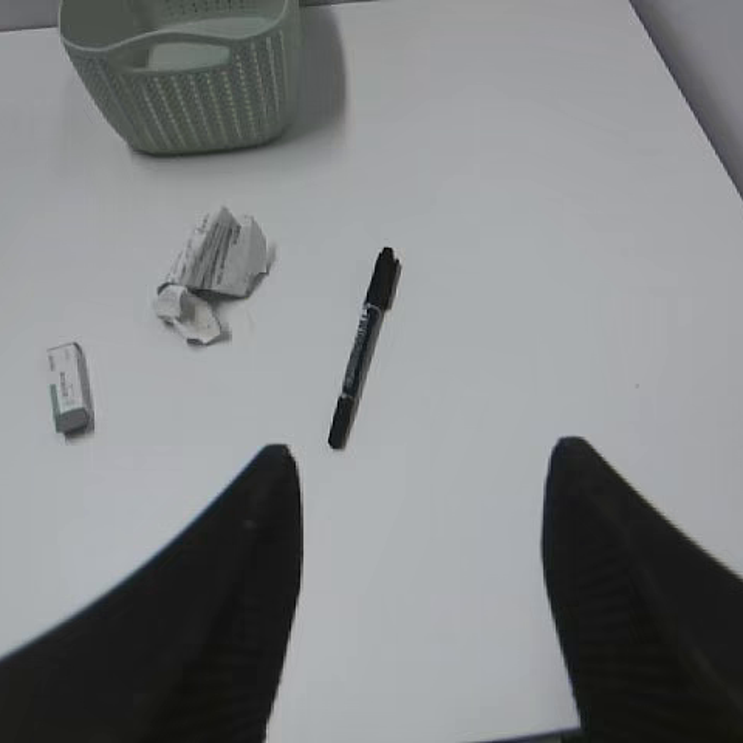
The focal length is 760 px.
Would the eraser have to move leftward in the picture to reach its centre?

no

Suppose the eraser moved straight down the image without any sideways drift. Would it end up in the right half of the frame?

no

